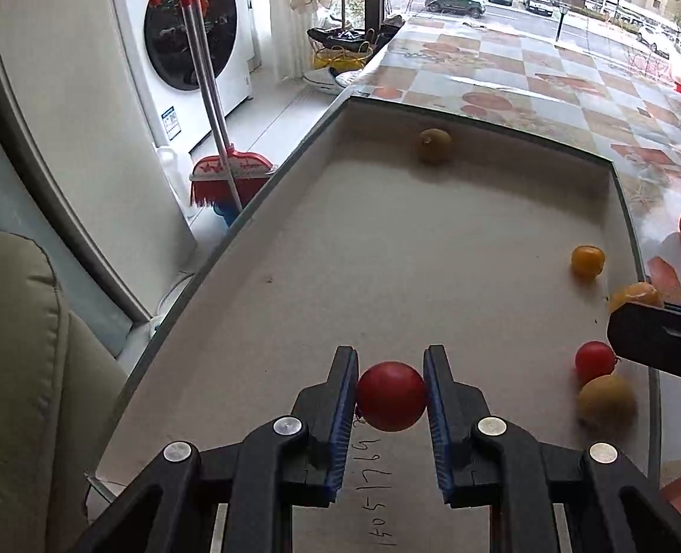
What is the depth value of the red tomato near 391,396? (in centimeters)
10.5cm
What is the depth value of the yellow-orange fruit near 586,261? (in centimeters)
17.4cm
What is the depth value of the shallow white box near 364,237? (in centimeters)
21.3cm
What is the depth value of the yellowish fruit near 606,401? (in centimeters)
12.0cm
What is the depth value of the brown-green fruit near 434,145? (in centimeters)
24.0cm
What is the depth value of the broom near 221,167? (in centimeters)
83.1cm
